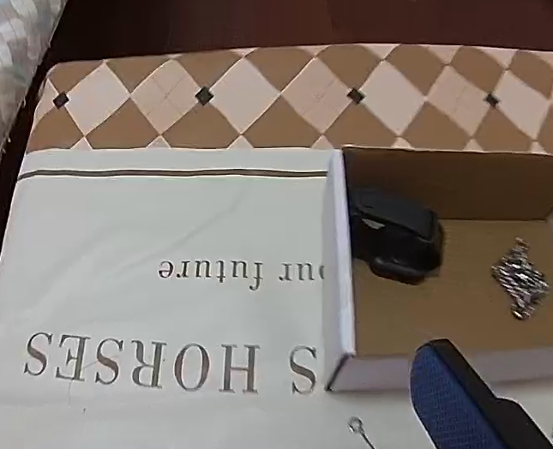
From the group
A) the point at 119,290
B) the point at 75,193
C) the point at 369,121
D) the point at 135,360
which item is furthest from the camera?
the point at 369,121

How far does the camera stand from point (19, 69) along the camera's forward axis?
0.460 m

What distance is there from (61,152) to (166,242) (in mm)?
117

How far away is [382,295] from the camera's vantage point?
1.064 feet

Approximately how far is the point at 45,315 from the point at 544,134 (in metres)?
0.404

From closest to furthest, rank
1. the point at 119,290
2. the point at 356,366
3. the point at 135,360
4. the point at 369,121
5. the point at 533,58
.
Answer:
the point at 356,366
the point at 135,360
the point at 119,290
the point at 369,121
the point at 533,58

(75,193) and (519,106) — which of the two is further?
(519,106)

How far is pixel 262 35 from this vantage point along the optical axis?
110.2cm

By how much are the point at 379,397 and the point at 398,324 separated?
1.85 inches

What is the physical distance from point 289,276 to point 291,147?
3.98 inches

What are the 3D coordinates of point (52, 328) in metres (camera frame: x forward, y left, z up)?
(0.304, 0.137, -0.067)

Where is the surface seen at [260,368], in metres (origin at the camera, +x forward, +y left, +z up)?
(0.300, 0.008, -0.084)

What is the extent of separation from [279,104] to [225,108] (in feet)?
0.136

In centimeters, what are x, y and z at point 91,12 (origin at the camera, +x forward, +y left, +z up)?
(114.2, 43.6, 51.3)

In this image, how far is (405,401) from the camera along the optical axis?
29.1 cm

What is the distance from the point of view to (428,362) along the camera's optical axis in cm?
11.1

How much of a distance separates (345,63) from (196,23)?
799 millimetres

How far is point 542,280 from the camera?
1.082 feet

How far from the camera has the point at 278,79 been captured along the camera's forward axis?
1.368 feet

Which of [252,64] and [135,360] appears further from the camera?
[252,64]

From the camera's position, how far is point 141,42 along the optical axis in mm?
1086

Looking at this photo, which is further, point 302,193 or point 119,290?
point 302,193

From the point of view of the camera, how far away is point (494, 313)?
1.052 feet
